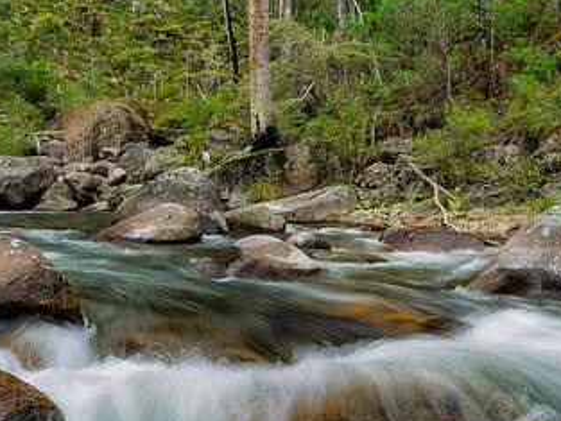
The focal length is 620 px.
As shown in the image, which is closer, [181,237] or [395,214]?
[181,237]

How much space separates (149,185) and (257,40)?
14.6 ft

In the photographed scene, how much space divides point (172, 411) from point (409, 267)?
461cm

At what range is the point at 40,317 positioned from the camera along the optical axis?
15.3 feet

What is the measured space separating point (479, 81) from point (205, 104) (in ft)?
24.8

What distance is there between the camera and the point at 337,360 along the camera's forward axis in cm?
444

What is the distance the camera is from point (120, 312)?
17.5 feet

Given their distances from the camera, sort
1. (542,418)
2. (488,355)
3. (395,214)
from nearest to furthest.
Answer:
(542,418) → (488,355) → (395,214)

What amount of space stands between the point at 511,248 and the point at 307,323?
2.79 m

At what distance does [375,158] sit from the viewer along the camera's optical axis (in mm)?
13527

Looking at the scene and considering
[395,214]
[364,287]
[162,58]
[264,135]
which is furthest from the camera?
[162,58]

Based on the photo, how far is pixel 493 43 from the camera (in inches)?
575

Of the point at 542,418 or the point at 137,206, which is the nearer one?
the point at 542,418

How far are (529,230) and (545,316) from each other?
4.39 ft

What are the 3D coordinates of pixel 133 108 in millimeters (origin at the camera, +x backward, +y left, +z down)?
(-20773, 4803, -3356)

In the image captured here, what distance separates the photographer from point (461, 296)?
6422 millimetres

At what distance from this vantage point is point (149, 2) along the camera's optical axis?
34.3m

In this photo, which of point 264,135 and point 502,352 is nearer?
point 502,352

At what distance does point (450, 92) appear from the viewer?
561 inches

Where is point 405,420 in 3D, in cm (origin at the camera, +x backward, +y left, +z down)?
(-373, -77, 129)

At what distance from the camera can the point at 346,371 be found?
419 centimetres

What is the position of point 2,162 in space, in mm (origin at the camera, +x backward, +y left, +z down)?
(-14739, 6386, -1110)

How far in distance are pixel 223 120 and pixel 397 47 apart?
16.0ft
